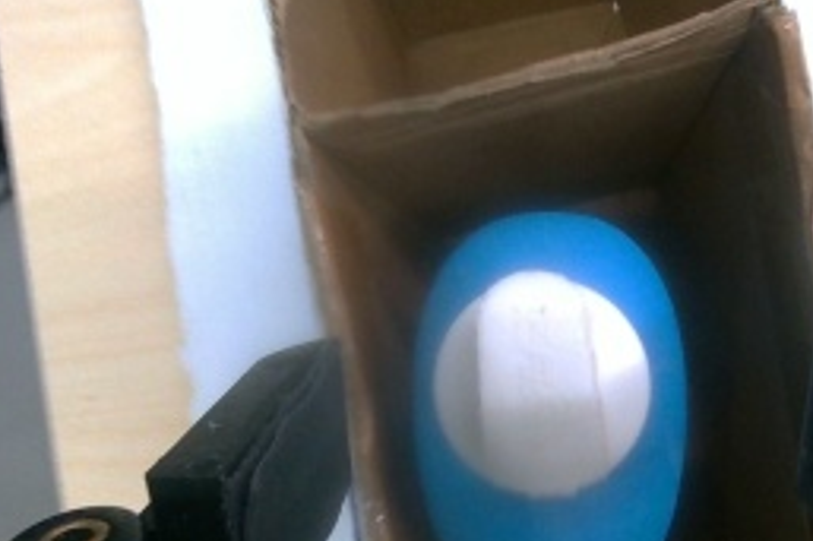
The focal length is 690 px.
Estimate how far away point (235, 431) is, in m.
0.07
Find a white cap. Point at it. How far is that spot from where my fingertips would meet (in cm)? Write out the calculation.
Where the fingertips would meet: at (565, 381), depth ≈ 11.4 cm
White cap: at (555, 409), depth ≈ 12.3 cm
Ahead = object depth - fingertip depth = 12.3 - 11.4 = 0.9 cm
Right of the fingertips ≈ -0.1 cm
Down from the fingertips ≈ 0.6 cm
Distance = √(ahead² + right² + down²) = √(0.9² + (-0.1)² + 0.6²) = 1.1 cm
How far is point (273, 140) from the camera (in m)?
0.32
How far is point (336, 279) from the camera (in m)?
0.14
